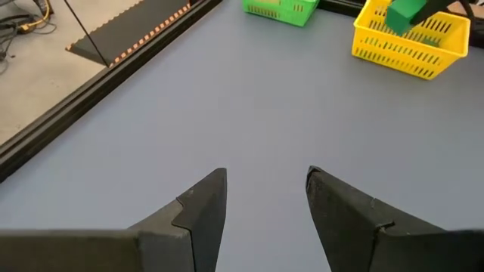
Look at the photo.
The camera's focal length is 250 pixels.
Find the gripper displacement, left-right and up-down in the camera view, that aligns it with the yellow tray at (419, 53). right: 239 mm, up: 52 mm
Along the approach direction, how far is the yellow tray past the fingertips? 272 mm
